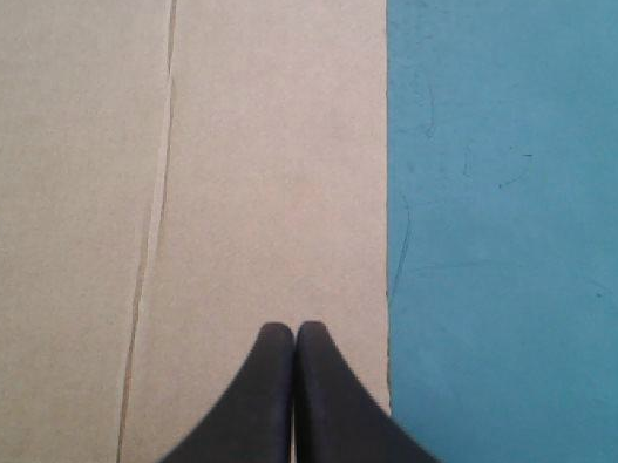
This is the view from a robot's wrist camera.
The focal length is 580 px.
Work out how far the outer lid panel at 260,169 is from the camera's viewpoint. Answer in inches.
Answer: About 10.0 inches.
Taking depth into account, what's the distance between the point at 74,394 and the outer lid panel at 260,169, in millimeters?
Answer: About 119 millimeters.
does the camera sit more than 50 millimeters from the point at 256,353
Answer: Yes.
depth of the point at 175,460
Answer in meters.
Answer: About 0.072 meters.
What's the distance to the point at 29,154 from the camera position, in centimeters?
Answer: About 25.4 centimeters.
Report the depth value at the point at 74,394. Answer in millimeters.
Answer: About 228 millimeters.
